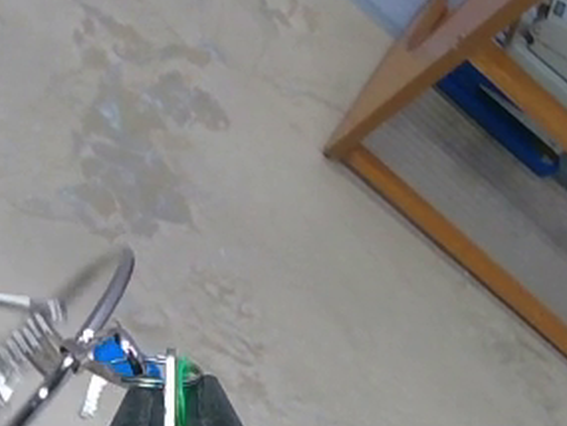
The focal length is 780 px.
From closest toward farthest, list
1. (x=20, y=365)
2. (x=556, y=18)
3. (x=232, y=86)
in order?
(x=20, y=365) → (x=556, y=18) → (x=232, y=86)

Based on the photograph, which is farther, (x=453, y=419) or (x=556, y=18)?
(x=453, y=419)

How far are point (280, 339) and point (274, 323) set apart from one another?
0.011 m

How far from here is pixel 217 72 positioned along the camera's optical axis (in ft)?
1.939

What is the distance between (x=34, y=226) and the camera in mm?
476

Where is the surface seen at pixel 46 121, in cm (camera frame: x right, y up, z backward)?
(-15.6, 6.0, -50.9)

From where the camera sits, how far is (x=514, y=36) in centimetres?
49.2

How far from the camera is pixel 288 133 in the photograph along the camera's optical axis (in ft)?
1.967

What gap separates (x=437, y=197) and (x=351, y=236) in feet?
0.310

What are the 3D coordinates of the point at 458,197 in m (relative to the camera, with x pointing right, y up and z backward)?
(0.139, 0.011, -0.656)

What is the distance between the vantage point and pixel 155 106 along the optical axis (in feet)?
1.816

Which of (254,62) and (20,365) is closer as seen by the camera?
(20,365)

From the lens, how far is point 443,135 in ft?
2.215

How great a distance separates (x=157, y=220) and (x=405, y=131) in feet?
0.777

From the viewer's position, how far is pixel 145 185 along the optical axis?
525 millimetres

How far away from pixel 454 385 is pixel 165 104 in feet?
0.961

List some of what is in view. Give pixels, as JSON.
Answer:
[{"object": "keyring", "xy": [32, 367]}, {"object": "blue-headed key", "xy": [115, 353]}]

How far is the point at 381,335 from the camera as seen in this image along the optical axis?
0.567 metres
